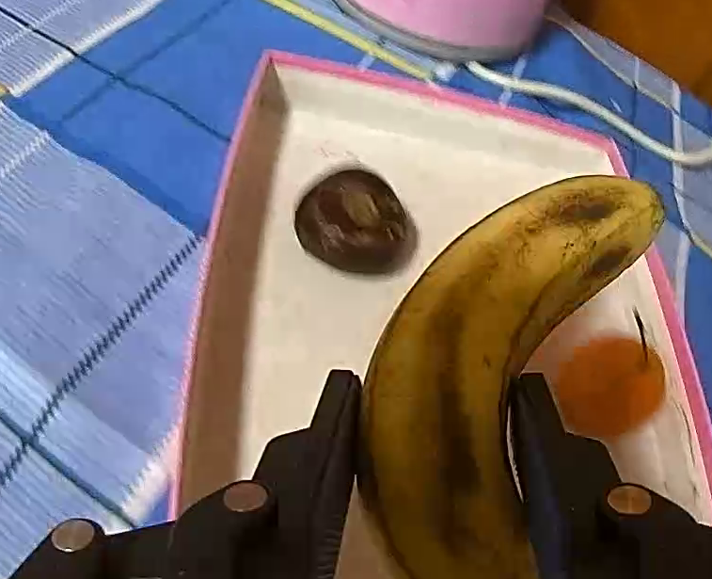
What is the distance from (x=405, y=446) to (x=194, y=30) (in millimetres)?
272

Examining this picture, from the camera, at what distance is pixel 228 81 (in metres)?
0.273

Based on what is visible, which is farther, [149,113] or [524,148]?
[524,148]

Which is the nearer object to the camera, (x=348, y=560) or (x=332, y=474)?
(x=332, y=474)

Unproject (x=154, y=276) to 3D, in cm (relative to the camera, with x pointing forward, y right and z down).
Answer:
(20.6, -7.5, -0.4)

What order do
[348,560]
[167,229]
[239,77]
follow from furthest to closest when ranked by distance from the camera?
1. [239,77]
2. [167,229]
3. [348,560]

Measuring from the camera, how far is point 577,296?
0.406 ft

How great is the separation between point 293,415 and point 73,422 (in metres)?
0.073

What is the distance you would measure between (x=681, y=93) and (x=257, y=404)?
431 mm

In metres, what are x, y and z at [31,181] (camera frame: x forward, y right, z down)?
(0.212, -0.137, -0.041)

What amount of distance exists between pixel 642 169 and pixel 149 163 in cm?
28.0

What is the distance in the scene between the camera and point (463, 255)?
11.8cm

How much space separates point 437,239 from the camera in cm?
24.6

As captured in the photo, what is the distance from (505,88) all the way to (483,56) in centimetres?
2.4

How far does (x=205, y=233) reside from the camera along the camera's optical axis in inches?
8.77

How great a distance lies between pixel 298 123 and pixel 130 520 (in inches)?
7.41

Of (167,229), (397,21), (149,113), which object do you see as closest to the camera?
(167,229)

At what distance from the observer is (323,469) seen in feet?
0.288

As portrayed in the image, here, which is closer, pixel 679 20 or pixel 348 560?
pixel 348 560

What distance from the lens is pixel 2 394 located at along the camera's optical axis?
164mm

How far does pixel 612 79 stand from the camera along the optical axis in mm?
378

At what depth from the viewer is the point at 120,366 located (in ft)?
0.599

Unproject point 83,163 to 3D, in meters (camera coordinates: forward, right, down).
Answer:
(0.225, -0.119, -0.051)
